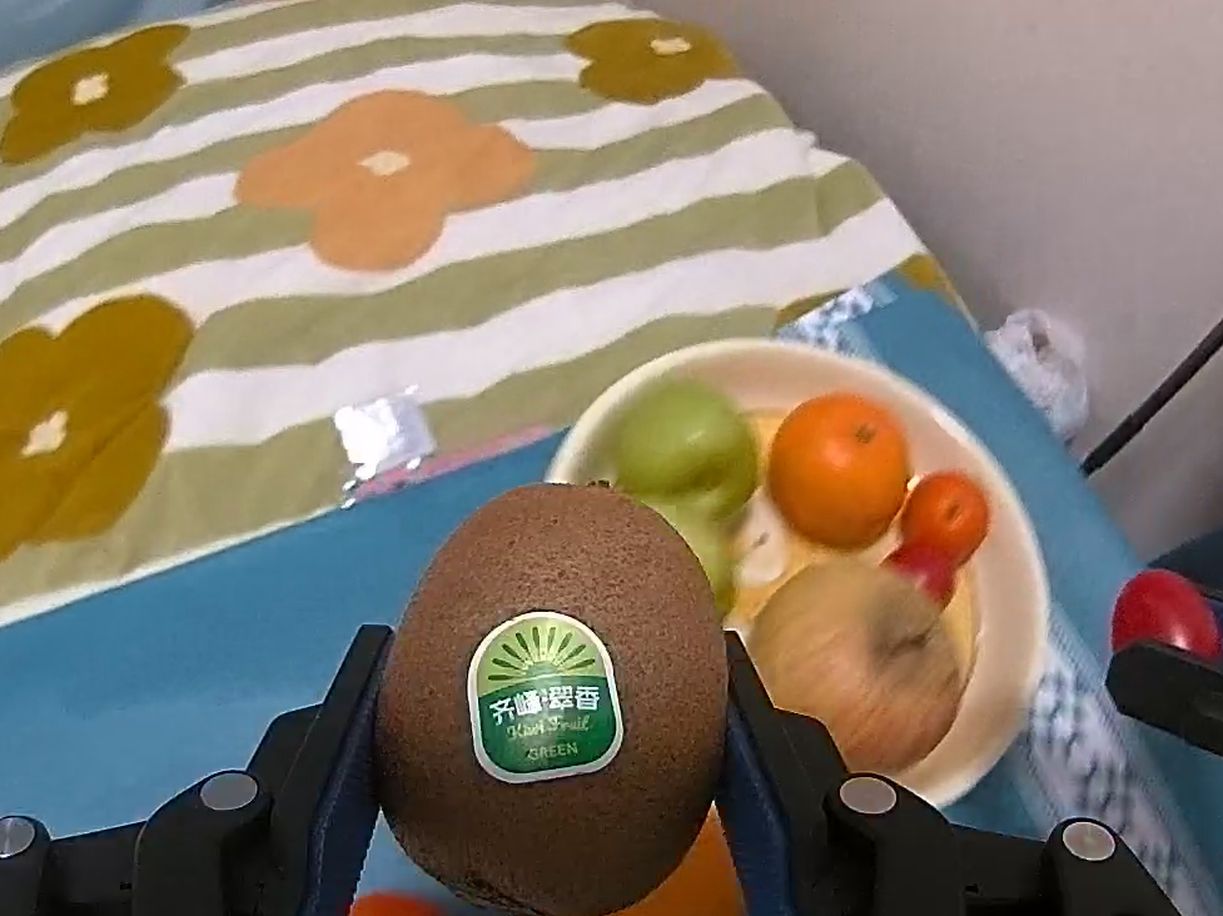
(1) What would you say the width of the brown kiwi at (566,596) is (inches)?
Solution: 1.7 in
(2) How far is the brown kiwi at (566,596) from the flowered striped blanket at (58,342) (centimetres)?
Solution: 63.6 cm
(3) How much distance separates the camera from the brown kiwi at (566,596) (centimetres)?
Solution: 9.4 cm
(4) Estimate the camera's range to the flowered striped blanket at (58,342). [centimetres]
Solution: 55.7 cm
